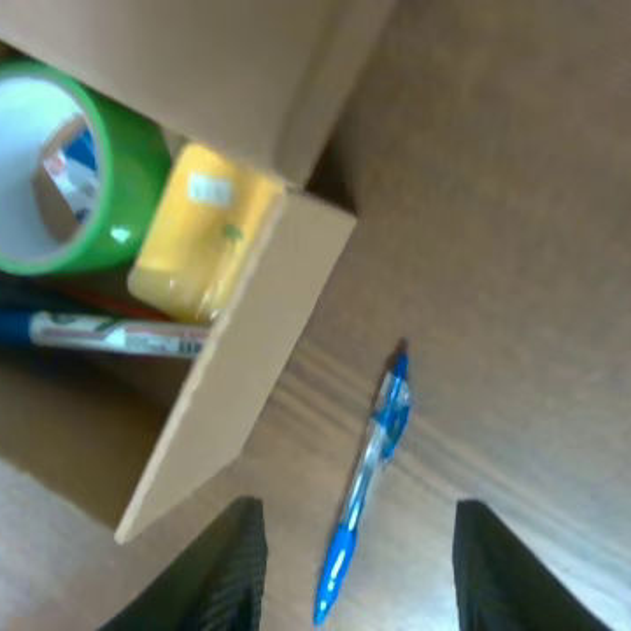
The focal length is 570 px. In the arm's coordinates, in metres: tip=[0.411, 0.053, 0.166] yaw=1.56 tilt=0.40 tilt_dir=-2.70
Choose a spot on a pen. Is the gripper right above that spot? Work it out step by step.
Pen: pixel (391, 405)
Spot straight below the gripper: (431, 360)
Error right in the picture: about -0.018 m
Error up in the picture: about -0.020 m
Picture right, in the arm's axes = (cos(yaw), sin(yaw)) = (cos(1.56), sin(1.56)) = (0.011, 1.000)
Picture up, in the arm's axes = (-sin(yaw), cos(yaw)) = (-1.000, 0.011)
Move = error right * picture right + error up * picture up = -0.018 * (0.011, 1.000) + (-0.020) * (-1.000, 0.011) = (0.020, -0.018) m
Target = tip + move = (0.411, 0.053) + (0.020, -0.018) = (0.431, 0.035) m
Distance to move = sqrt(0.020^2 + (-0.018)^2) = 0.027 m
Lined up (within 0.02 m)? 0.027 >= 0.02, so no
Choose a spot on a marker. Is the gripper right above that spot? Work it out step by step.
Marker: pixel (2, 326)
Spot straight below the gripper: (431, 360)
Error right in the picture: about -0.191 m
Error up in the picture: about 0.017 m
Picture right, in the arm's axes = (cos(yaw), sin(yaw)) = (cos(1.56), sin(1.56)) = (0.011, 1.000)
Picture up, in the arm's axes = (-sin(yaw), cos(yaw)) = (-1.000, 0.011)
Move = error right * picture right + error up * picture up = -0.191 * (0.011, 1.000) + 0.017 * (-1.000, 0.011) = (-0.019, -0.191) m
Target = tip + move = (0.411, 0.053) + (-0.019, -0.191) = (0.392, -0.138) m
Distance to move = sqrt((-0.019)^2 + (-0.191)^2) = 0.192 m
Lined up (within 0.02 m)? 0.192 >= 0.02, so no
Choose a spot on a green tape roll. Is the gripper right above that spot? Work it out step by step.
Green tape roll: pixel (21, 102)
Spot straight below the gripper: (431, 360)
Error right in the picture: about -0.185 m
Error up in the picture: about 0.119 m
Picture right, in the arm's axes = (cos(yaw), sin(yaw)) = (cos(1.56), sin(1.56)) = (0.011, 1.000)
Picture up, in the arm's axes = (-sin(yaw), cos(yaw)) = (-1.000, 0.011)
Move = error right * picture right + error up * picture up = -0.185 * (0.011, 1.000) + 0.119 * (-1.000, 0.011) = (-0.121, -0.184) m
Target = tip + move = (0.411, 0.053) + (-0.121, -0.184) = (0.290, -0.131) m
Distance to move = sqrt((-0.121)^2 + (-0.184)^2) = 0.220 m
Lined up (within 0.02 m)? 0.220 >= 0.02, so no
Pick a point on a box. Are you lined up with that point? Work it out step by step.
Box: pixel (123, 430)
Spot straight below the gripper: (431, 360)
Error right in the picture: about -0.136 m
Error up in the picture: about -0.029 m
Picture right, in the arm's axes = (cos(yaw), sin(yaw)) = (cos(1.56), sin(1.56)) = (0.011, 1.000)
Picture up, in the arm's axes = (-sin(yaw), cos(yaw)) = (-1.000, 0.011)
Move = error right * picture right + error up * picture up = -0.136 * (0.011, 1.000) + (-0.029) * (-1.000, 0.011) = (0.028, -0.136) m
Target = tip + move = (0.411, 0.053) + (0.028, -0.136) = (0.439, -0.083) m
Distance to move = sqrt(0.028^2 + (-0.136)^2) = 0.139 m
Lined up (within 0.02 m)? 0.139 >= 0.02, so no
